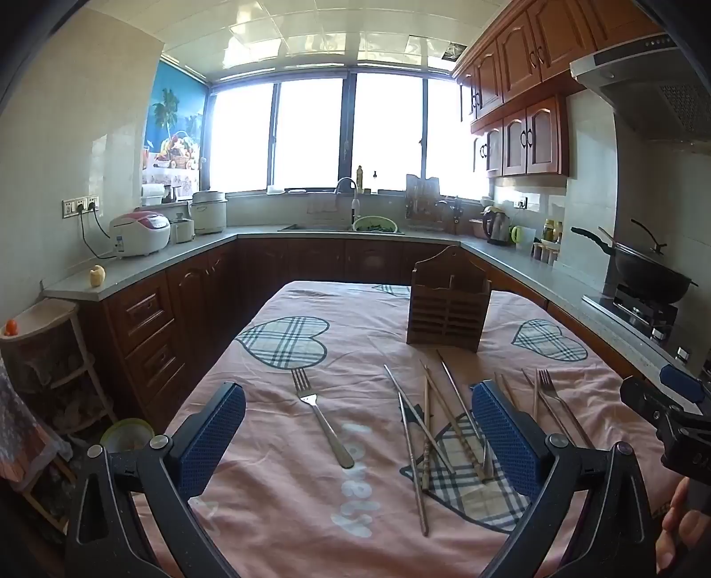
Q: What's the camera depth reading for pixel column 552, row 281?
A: 0.86 metres
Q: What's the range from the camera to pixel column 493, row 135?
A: 1.58 metres
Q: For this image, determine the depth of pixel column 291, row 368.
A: 0.44 metres
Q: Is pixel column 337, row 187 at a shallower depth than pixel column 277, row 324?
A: no
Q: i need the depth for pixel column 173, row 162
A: 1.52 metres
